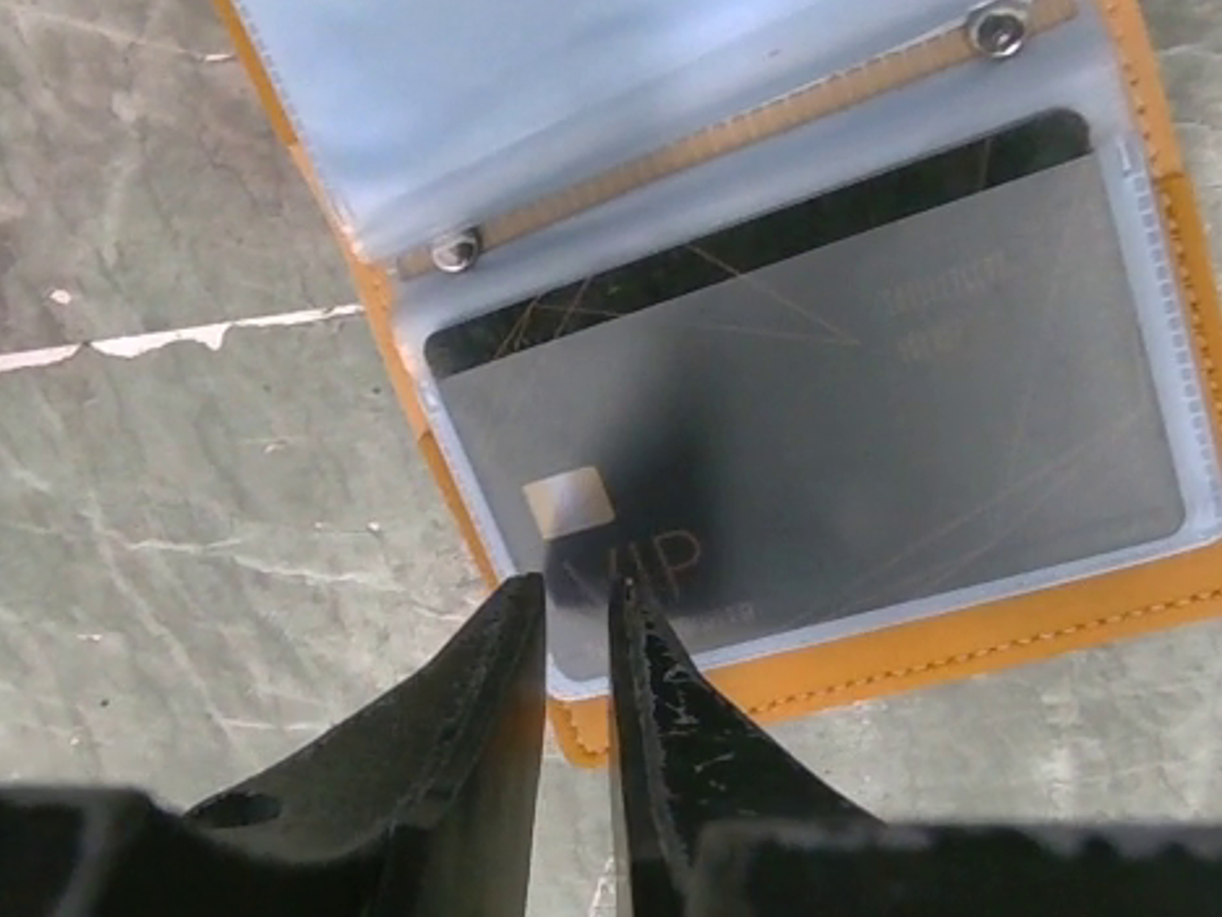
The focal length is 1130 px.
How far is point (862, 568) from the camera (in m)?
0.150
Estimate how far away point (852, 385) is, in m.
0.141
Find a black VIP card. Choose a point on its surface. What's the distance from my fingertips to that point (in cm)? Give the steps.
Where the fingertips would meet: pixel (577, 605), depth ~ 14.9 cm
Black VIP card: pixel (815, 419), depth ~ 14.3 cm
Forward = object depth - fingertip depth = 14.3 - 14.9 = -0.6 cm
Right of the fingertips ~ 3.0 cm
Down from the fingertips ~ -2.4 cm
Total distance = sqrt(forward**2 + right**2 + down**2) = sqrt((-0.6)**2 + 3.0**2 + (-2.4)**2) = 3.9 cm
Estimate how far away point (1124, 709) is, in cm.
16.0
